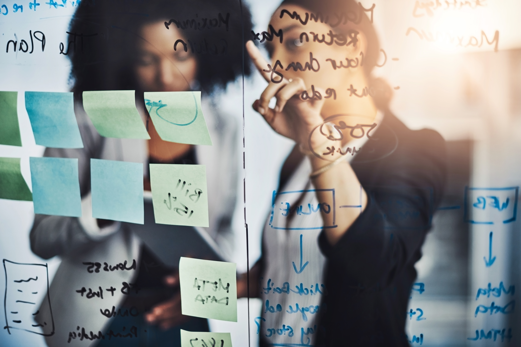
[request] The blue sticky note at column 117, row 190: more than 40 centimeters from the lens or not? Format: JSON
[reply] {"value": true}
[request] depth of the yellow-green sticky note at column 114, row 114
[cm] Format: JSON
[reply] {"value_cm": 51.4}
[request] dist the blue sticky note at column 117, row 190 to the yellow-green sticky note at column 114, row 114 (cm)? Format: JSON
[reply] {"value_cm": 10.2}
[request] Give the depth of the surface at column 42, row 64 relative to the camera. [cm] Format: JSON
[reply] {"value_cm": 53.0}
